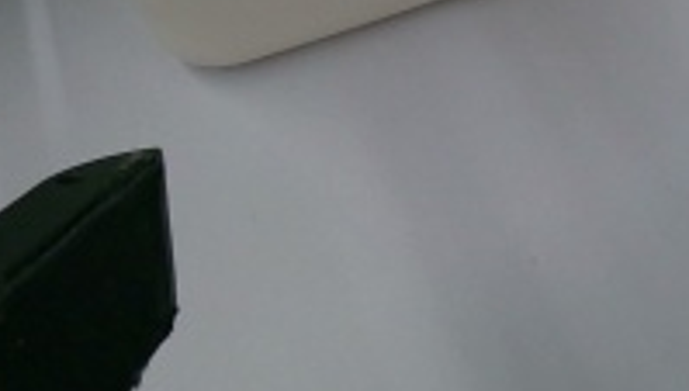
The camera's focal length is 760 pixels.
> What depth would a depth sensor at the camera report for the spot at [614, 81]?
Roughly 29.9cm.
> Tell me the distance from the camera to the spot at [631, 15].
Roughly 31.3cm.
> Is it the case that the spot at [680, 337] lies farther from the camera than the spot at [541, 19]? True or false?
False.
